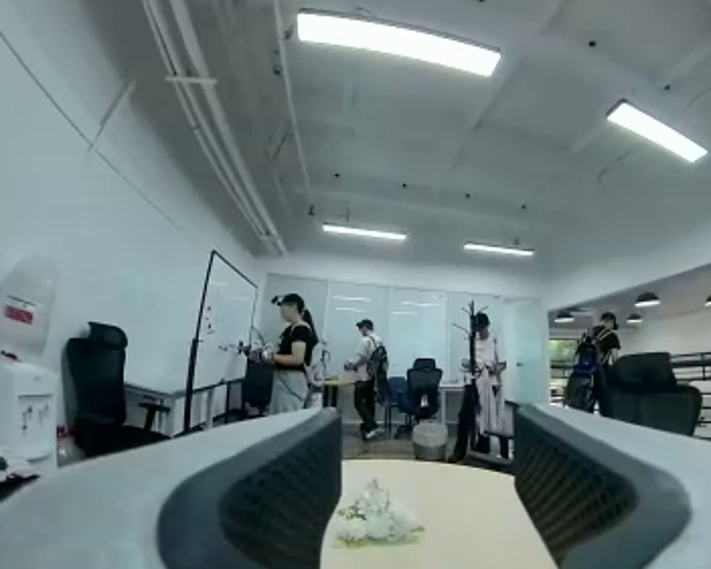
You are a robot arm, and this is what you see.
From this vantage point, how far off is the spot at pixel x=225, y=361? Approximately 2.42 m.
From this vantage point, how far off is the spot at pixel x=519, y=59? Approximately 2.02 m.
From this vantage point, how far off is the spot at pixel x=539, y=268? Approximately 5.44 m.
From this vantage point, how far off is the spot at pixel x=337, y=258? Approximately 5.44 m.
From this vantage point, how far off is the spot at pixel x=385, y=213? Approximately 5.18 m.
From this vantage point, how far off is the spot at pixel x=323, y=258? Approximately 5.43 m.
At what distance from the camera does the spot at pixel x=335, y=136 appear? Somewhere near 3.69 m.
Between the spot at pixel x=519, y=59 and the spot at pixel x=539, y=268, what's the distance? approx 4.49 m
